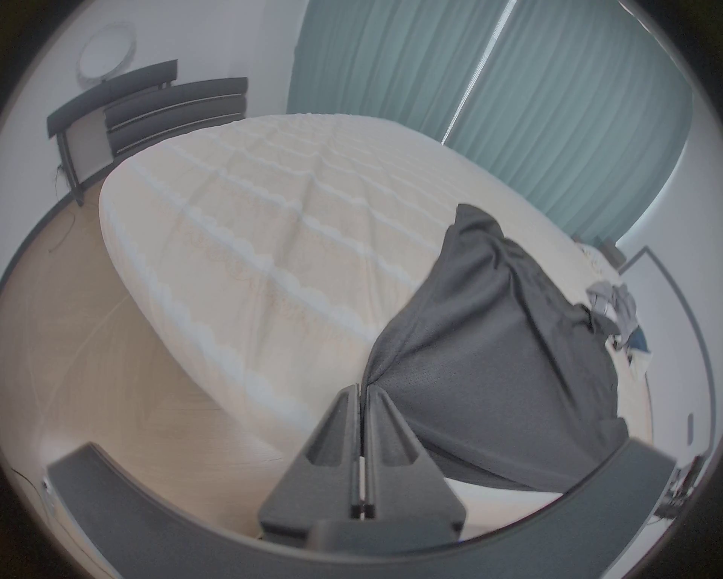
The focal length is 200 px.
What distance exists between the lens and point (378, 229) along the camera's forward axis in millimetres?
222

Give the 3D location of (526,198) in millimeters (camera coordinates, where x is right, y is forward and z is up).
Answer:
(1292, 1152, 705)

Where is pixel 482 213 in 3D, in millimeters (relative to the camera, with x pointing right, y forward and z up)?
(218, 304, 135)

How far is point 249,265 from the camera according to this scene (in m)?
0.147

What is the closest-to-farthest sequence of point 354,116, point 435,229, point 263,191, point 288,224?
point 288,224, point 263,191, point 435,229, point 354,116

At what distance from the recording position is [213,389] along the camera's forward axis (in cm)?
10.4

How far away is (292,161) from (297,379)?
31.0cm

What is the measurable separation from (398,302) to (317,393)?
0.098 m

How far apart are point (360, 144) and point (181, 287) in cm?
48.7

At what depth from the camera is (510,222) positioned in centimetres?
43.3

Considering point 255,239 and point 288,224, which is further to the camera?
point 288,224

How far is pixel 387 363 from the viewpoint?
0.124 metres

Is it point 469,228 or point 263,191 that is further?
point 469,228

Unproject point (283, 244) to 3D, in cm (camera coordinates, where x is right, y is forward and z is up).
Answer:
(-7.1, 16.9, 4.0)

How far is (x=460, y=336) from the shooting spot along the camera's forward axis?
15.8 cm

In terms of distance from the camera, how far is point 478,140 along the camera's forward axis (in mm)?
1078

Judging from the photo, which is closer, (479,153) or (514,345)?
(514,345)

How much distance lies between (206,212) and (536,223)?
99.2cm

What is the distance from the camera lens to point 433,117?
111.7 cm

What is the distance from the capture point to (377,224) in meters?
0.227

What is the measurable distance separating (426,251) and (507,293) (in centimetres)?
12.3

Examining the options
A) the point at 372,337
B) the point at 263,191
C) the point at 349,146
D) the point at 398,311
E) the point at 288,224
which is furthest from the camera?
the point at 349,146

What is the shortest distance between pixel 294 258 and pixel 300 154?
24.9cm
